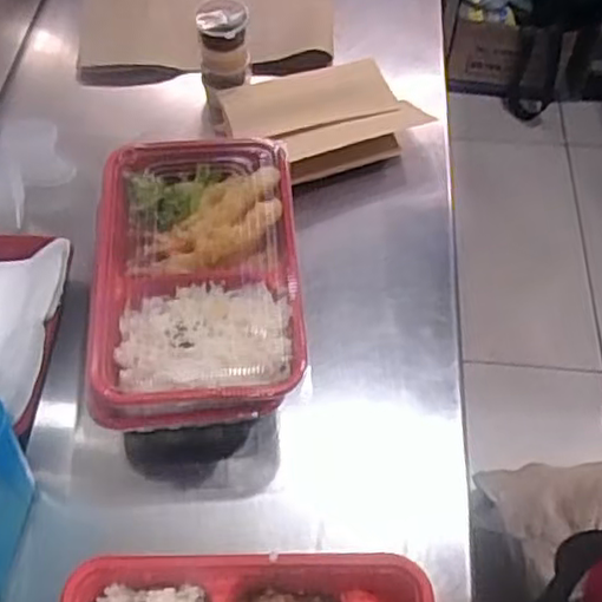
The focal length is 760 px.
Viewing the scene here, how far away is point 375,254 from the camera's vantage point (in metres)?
0.652

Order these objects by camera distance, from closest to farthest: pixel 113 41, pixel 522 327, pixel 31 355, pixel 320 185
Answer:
pixel 31 355 → pixel 320 185 → pixel 113 41 → pixel 522 327

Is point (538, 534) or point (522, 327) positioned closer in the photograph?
point (538, 534)

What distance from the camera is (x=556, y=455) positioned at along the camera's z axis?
4.474ft

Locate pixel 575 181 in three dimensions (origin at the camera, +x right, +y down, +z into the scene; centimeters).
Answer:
(58.1, -25.6, 163.9)

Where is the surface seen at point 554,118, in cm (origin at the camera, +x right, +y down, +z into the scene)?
(57.7, -41.9, 175.5)

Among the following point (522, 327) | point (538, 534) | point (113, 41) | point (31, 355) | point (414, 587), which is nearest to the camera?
point (414, 587)

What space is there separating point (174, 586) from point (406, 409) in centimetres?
20.8

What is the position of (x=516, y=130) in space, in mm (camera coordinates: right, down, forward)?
(488, -390, 1743)

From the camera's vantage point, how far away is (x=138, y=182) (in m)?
0.581

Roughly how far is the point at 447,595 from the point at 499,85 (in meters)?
1.475

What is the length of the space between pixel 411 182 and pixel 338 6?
0.243 metres

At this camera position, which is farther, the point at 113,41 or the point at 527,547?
the point at 113,41

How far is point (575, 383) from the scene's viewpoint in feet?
4.656

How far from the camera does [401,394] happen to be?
1.901ft

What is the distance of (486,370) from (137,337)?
1025 mm

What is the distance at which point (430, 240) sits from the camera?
2.184 feet

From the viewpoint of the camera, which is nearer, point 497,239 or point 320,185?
point 320,185

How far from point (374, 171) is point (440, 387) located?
0.719 feet

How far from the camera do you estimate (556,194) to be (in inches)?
63.71

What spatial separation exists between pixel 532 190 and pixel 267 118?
107.6 centimetres

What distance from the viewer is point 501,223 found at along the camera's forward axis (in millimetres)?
1575

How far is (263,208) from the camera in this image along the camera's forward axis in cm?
56.1
